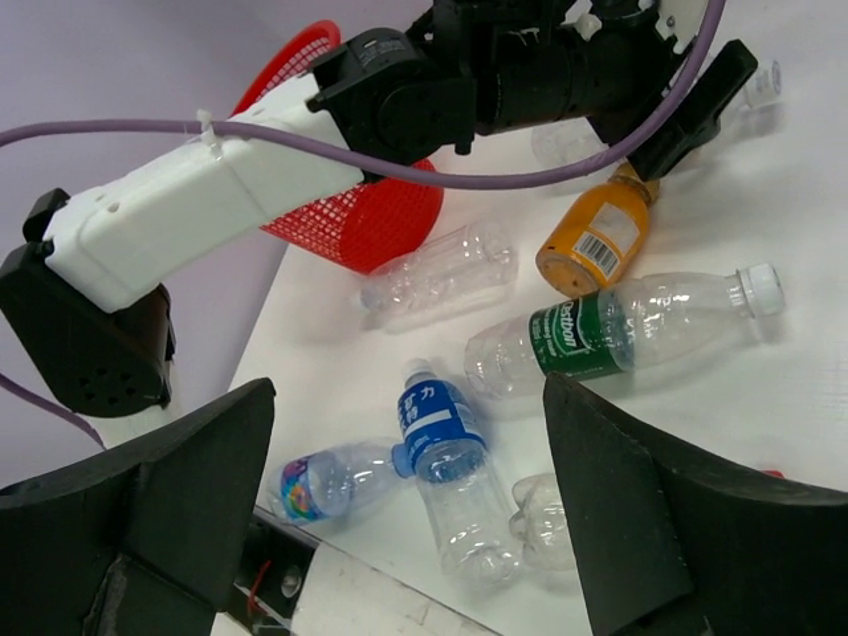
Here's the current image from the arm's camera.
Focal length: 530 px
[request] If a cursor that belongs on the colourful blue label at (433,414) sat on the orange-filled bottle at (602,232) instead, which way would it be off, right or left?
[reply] right
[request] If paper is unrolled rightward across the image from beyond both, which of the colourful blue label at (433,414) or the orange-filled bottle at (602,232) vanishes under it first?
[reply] the colourful blue label
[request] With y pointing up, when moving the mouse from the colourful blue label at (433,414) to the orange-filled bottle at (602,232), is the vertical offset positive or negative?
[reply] positive
